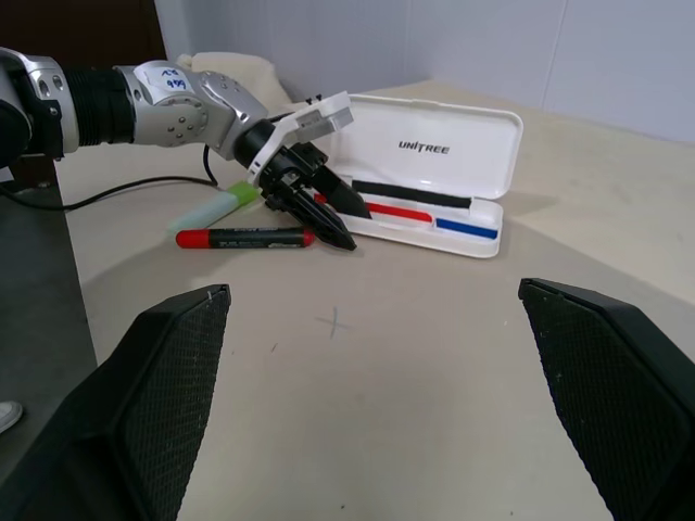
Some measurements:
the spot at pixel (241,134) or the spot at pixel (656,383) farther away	The spot at pixel (241,134)
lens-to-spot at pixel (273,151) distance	364 mm
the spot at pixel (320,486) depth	210 mm
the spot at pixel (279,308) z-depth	317 mm
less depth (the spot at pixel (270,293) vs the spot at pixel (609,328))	The spot at pixel (609,328)
